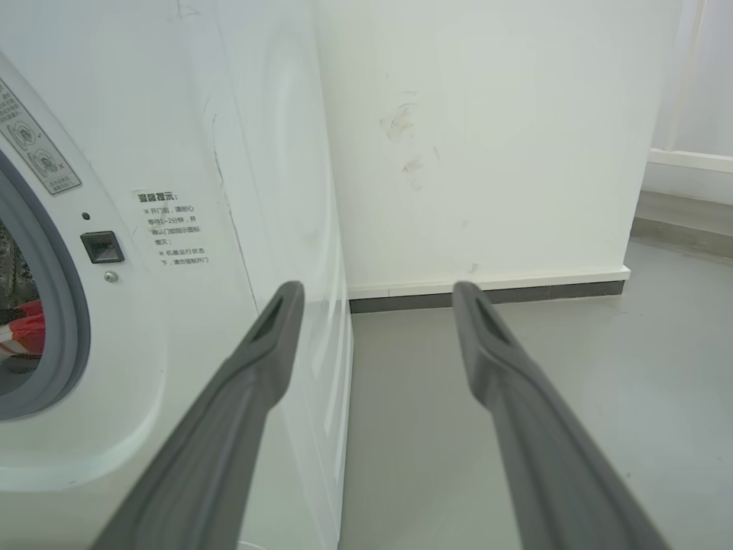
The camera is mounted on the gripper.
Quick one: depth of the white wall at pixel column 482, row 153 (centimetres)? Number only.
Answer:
79.0
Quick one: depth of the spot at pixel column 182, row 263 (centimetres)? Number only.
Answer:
23.6
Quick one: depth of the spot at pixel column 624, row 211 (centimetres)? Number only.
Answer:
82.7
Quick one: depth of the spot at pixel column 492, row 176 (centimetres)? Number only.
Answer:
81.1
